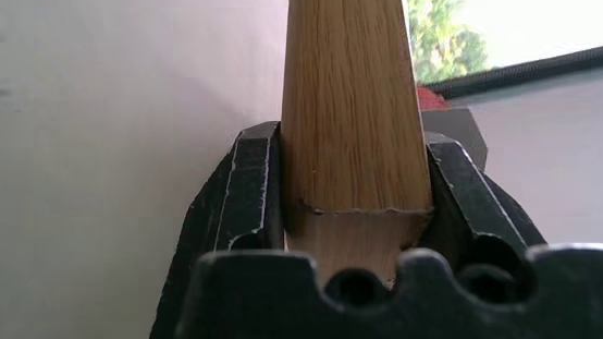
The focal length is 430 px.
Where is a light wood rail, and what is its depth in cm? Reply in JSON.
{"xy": [347, 63], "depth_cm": 8.4}
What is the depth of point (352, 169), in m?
0.076
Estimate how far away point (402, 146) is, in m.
0.079
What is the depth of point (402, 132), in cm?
8.0
